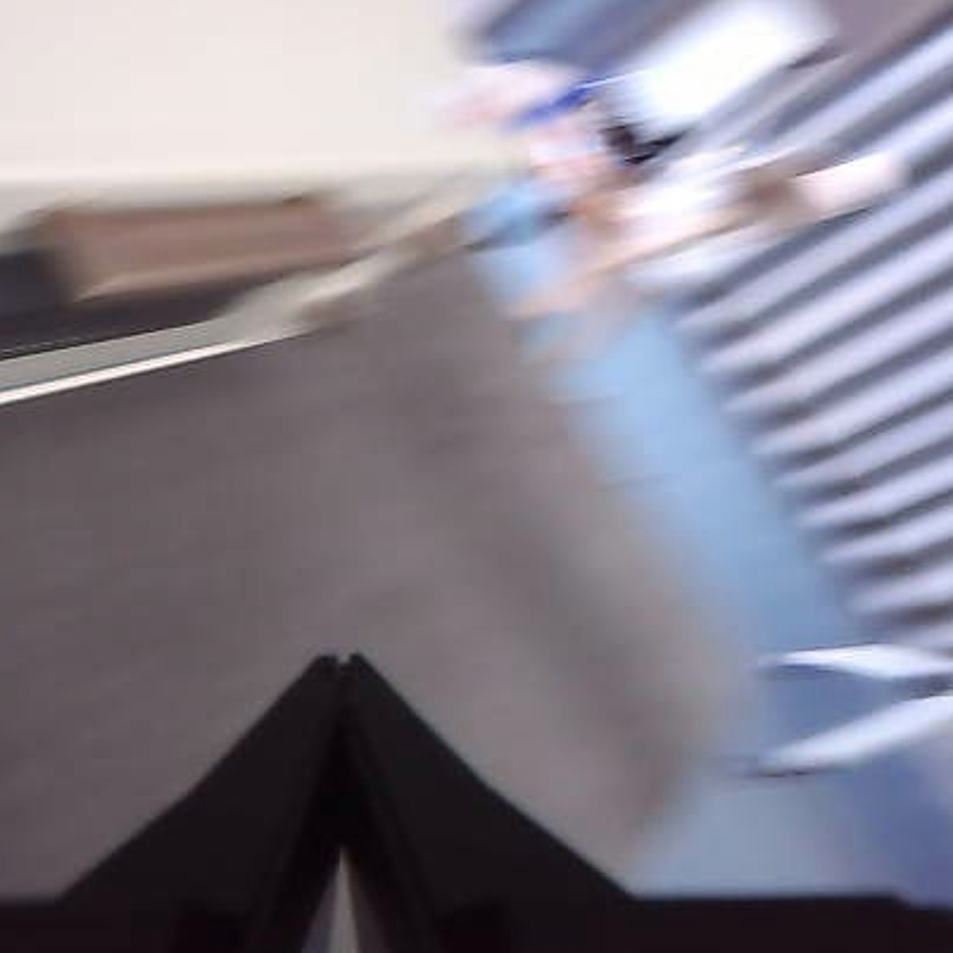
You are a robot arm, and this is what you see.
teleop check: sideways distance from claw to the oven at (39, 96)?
Left: 3 in
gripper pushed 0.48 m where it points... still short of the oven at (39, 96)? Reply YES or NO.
NO
